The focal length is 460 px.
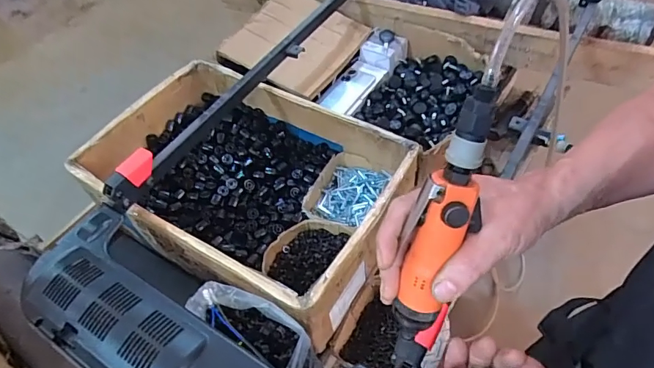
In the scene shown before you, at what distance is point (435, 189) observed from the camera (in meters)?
0.331

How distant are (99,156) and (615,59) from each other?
3.308ft

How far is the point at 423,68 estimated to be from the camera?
103.0 cm

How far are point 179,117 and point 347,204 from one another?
1.377 ft

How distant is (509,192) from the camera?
36.6 centimetres

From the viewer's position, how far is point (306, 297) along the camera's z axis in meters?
0.598

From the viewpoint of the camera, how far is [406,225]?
35.6 centimetres

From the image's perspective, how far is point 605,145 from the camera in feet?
1.308

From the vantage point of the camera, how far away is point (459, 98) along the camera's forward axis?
939 millimetres

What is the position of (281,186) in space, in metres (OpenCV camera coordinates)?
(-0.091, 0.006, 0.903)

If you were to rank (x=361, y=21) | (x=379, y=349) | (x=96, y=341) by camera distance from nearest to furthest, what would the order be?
(x=96, y=341) < (x=379, y=349) < (x=361, y=21)

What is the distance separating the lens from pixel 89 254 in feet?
1.975

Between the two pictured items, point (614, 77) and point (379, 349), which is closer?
point (379, 349)

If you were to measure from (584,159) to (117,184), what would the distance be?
597 mm

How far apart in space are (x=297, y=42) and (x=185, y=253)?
0.480 meters

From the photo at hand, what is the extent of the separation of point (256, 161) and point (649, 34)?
80.6 centimetres

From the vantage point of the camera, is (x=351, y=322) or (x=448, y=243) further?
(x=351, y=322)

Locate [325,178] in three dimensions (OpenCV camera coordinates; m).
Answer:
(-0.002, -0.011, 0.884)

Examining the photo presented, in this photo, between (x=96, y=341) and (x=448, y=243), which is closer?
(x=448, y=243)

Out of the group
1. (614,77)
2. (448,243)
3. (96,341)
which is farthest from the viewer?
(614,77)

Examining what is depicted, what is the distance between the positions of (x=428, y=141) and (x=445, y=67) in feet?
0.767

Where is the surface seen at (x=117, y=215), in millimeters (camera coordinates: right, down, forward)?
(-298, 45, 650)

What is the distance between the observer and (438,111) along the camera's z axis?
94.1 centimetres
